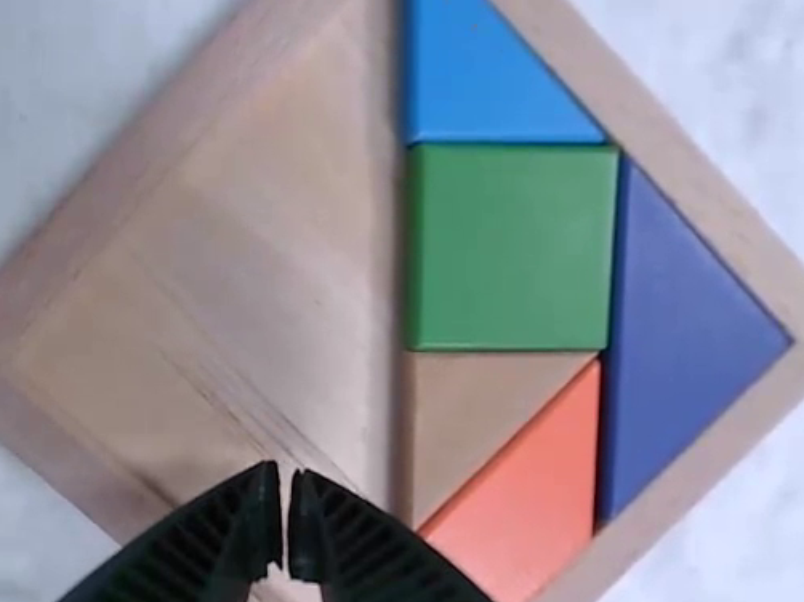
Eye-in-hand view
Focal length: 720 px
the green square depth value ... 12.5 centimeters
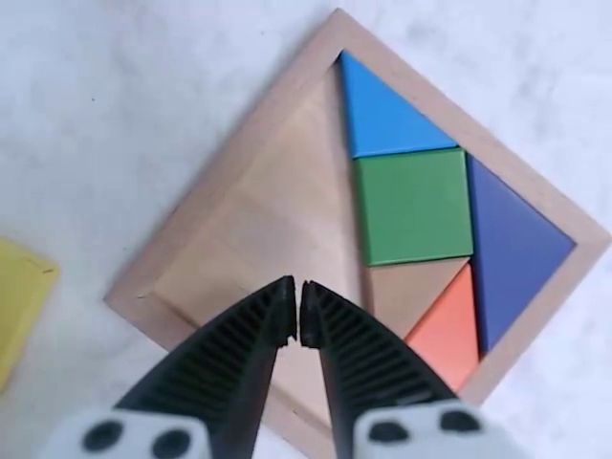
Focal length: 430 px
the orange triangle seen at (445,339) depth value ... 14.2 centimeters
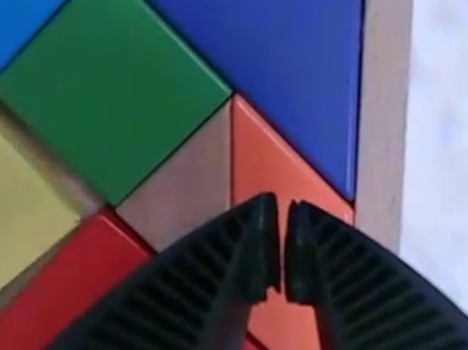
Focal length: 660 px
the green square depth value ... 13.2 centimeters
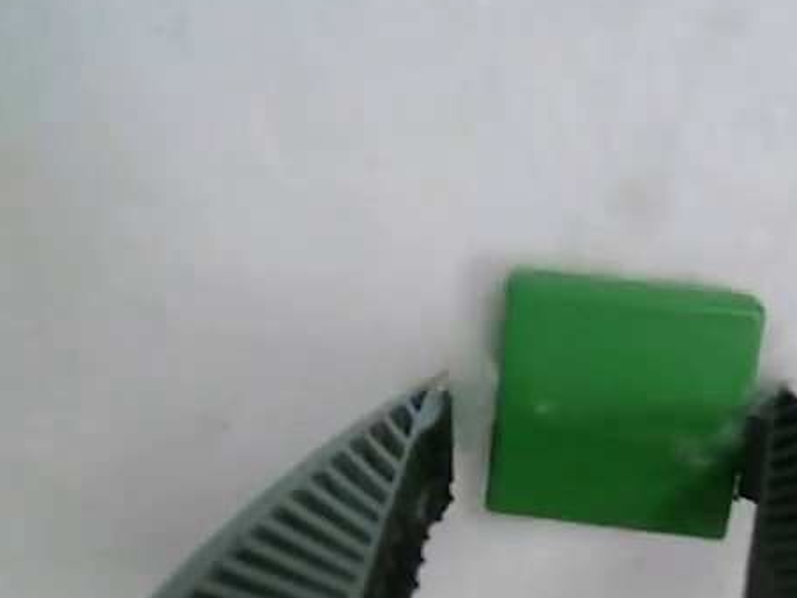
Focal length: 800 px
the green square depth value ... 10.8 centimeters
